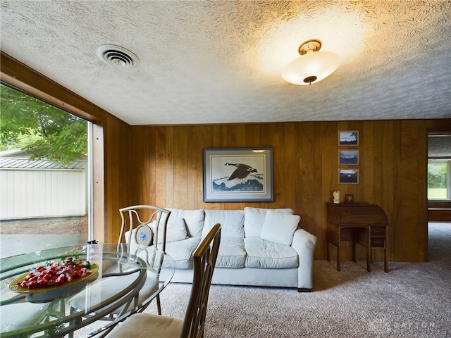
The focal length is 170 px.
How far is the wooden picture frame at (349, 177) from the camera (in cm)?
286.7
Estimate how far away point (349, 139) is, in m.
2.879
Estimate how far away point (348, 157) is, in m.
2.875
